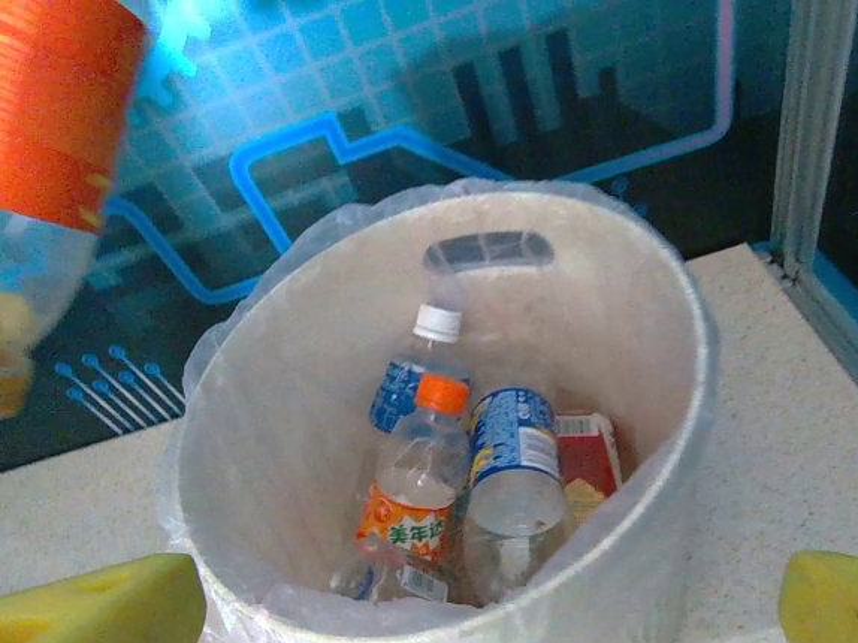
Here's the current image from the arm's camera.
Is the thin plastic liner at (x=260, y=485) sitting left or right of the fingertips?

Left.

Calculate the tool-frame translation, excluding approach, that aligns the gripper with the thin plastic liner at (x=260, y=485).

Left: 12.7 cm / down: 13.5 cm.

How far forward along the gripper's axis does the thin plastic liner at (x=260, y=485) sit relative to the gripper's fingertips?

19.7 cm.

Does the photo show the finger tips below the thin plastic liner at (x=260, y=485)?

Yes.

